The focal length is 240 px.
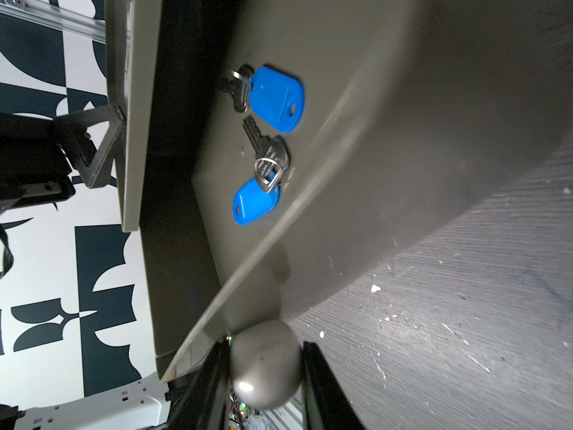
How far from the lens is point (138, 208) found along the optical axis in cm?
16.1

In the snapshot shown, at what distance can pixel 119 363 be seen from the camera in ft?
2.105

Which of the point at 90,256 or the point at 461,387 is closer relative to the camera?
the point at 461,387

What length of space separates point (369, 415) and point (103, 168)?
0.362 meters

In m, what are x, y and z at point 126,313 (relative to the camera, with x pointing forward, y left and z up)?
(0.653, 0.457, -0.262)

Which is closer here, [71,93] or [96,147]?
[96,147]

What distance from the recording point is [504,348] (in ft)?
0.597

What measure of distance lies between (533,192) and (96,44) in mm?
915

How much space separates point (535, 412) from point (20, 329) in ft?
2.853

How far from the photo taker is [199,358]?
0.319 feet

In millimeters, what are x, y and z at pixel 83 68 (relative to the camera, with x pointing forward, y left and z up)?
(603, 541, 363)

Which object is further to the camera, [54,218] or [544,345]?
[54,218]

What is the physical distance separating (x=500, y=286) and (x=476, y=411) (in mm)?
96

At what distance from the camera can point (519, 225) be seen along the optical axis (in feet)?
0.567

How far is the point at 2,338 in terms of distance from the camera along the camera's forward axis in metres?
0.498

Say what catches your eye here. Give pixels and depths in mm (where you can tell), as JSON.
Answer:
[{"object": "keys", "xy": [268, 148]}, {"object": "knob", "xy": [265, 368], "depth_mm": 79}]

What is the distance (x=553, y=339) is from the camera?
0.164 meters

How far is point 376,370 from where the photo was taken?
0.263 metres
